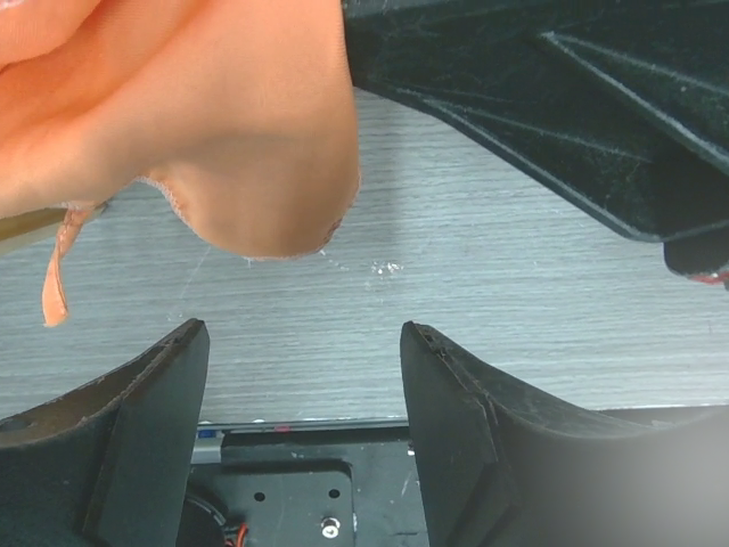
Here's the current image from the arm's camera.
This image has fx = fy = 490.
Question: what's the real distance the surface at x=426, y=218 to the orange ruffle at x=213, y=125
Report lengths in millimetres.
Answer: 156

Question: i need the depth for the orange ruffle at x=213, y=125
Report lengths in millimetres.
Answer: 86

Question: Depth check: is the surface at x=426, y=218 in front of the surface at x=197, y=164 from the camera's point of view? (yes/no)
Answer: no

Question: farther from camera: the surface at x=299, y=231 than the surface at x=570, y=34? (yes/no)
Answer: yes

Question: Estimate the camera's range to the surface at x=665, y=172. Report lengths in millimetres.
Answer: 101

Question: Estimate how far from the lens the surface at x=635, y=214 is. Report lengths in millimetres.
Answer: 103

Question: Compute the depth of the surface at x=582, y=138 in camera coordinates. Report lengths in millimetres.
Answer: 98

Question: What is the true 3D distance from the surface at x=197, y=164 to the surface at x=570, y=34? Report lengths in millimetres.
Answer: 68

